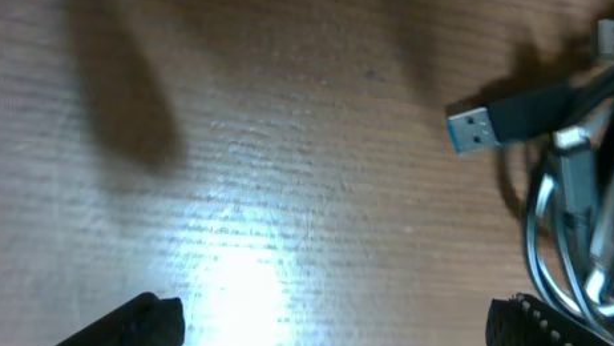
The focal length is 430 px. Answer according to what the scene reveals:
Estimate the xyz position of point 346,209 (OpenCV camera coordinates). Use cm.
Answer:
(1.3, 1.2, 14.0)

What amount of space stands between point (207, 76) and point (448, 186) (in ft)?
0.28

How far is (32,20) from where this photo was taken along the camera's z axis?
0.10m

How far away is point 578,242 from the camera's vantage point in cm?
12.4

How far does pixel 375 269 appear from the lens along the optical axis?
0.15m

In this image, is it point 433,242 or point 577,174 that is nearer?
point 577,174

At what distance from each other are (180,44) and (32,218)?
6.3 centimetres

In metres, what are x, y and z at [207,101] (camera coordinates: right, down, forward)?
(-0.027, -0.019, 0.119)

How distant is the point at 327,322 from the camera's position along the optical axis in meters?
0.16

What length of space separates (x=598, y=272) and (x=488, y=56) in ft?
0.24

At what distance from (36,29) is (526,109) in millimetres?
133

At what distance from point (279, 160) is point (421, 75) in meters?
0.05

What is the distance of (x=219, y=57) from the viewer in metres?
0.12

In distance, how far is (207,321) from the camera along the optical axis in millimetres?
145

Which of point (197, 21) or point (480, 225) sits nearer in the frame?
point (197, 21)

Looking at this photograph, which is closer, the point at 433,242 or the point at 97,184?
the point at 97,184

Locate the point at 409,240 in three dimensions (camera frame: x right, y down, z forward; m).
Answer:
(0.036, 0.023, 0.149)

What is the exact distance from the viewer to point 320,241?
0.14 metres

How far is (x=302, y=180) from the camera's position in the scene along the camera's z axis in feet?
0.43

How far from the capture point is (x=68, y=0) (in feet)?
0.34

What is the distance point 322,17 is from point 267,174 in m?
0.05
